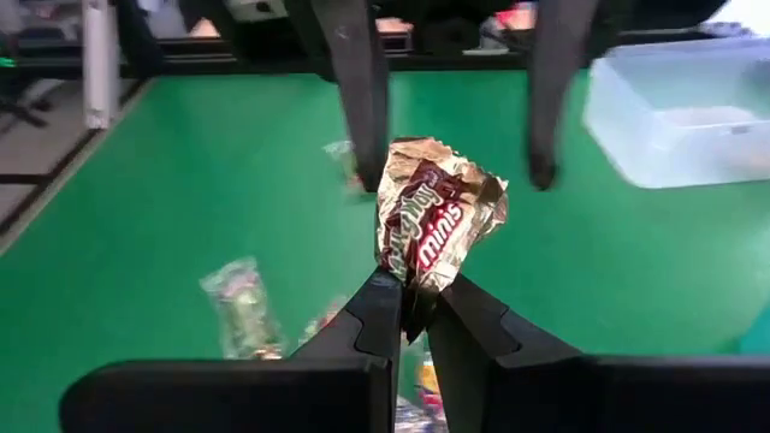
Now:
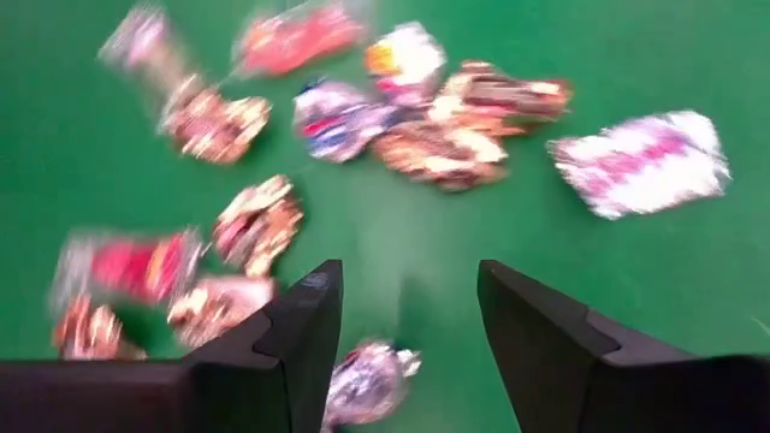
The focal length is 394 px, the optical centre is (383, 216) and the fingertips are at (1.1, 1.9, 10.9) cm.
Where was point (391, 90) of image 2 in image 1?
[435, 409]
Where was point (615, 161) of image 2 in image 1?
out of view
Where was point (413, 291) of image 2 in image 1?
out of view
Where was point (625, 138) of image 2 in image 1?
out of view
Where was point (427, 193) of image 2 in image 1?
out of view
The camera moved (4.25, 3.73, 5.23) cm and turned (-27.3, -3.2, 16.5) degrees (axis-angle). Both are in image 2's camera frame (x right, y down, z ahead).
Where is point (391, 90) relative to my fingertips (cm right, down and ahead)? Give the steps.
Match in image 1: (435, 409)
Lens distortion: small
With the camera's turn undone = (435, 409) rotated by (27.3, 3.2, -16.5) degrees = (474, 188)
Disparity in y = 188 − 90 = 98 px
Pixels from centre = 188 − 216 = -28 px
Depth = (focal length × move down − pixels from centre × move ahead) ÷ disparity = (394 × 3.73 − (-28) × 5.23) ÷ 98 = (1469.62 − (-146.44)) ÷ 98 = 1616.06 ÷ 98 = 16.5 cm
Right of the camera = (x − centre x) × depth ÷ focal length = (391 − 383) × 16.5 ÷ 394 = 0.3 cm
Down from the camera = (y − centre y) × depth ÷ focal length = (90 − 216) × 16.5 ÷ 394 = -5.3 cm
Offset = (right, down, depth) − fingertips = (0.3, -5.3, 16.5) − (1.1, 1.9, 10.9) = (-0.8, -7.2, 5.6) cm
Would closing now pinch that exact spot? no
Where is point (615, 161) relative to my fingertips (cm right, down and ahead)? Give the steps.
Match in image 1: out of view, so can't triangulate
Depth by eye ≈ 14.7 cm
Right of the camera = (x − centre x) × depth ÷ focal length = (615 − 383) × 14.7 ÷ 394 = 8.7 cm
Down from the camera = (y − centre y) × depth ÷ focal length = (161 − 216) × 14.7 ÷ 394 = -2.1 cm
Offset = (right, down, depth) − fingertips = (8.7, -2.1, 14.7) − (1.1, 1.9, 10.9) = (7.6, -4.0, 3.8) cm
Would closing now pinch that exact spot? no
